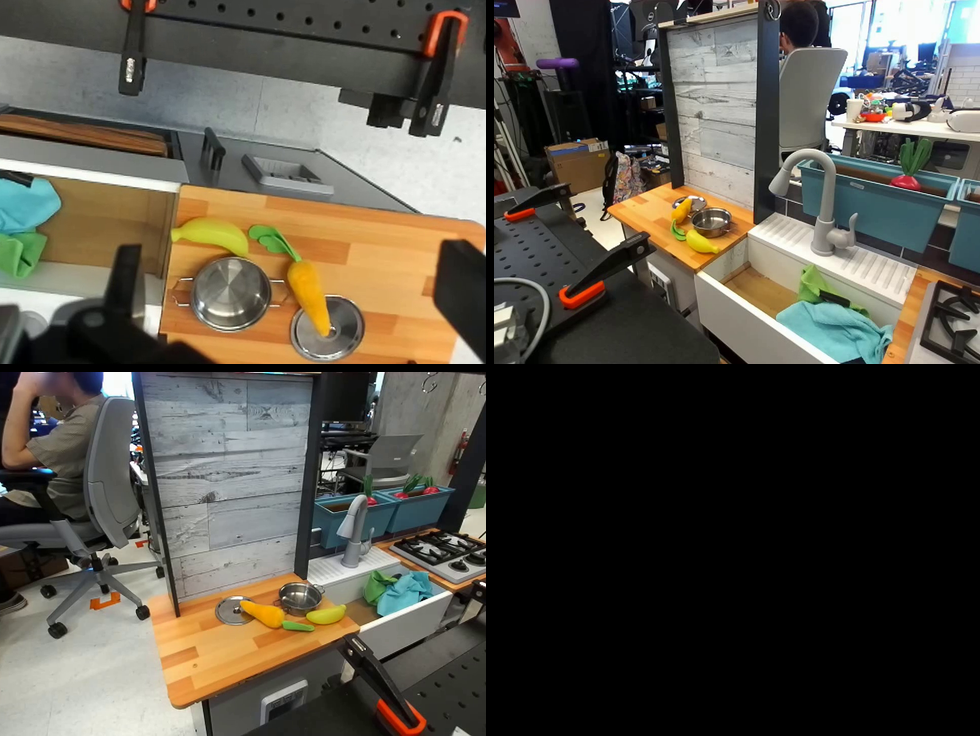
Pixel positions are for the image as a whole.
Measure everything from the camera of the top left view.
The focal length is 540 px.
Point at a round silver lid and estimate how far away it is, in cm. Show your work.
Location: (347, 334)
Edge pixels: (294, 348), (361, 313)
Span in pixels = √((361 − 294)² + (348 − 313)²) = 76 px
True span ≈ 10.0 cm
Depth = focal length × true span ÷ span in pixels = 540 × 10.0 ÷ 76 = 71.1 cm
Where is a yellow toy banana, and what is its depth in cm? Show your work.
Location: (211, 234)
Edge pixels: (178, 226), (248, 242)
Span in pixels = √((248 − 178)² + (242 − 226)²) = 72 px
True span ≈ 8.9 cm
Depth = focal length × true span ÷ span in pixels = 540 × 8.9 ÷ 72 = 66.8 cm
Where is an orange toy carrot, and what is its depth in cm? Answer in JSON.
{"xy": [307, 291], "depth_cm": 67.7}
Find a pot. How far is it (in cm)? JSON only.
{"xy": [232, 291], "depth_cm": 69.3}
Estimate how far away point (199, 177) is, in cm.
73.0
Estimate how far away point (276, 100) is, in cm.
123.8
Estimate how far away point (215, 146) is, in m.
0.868
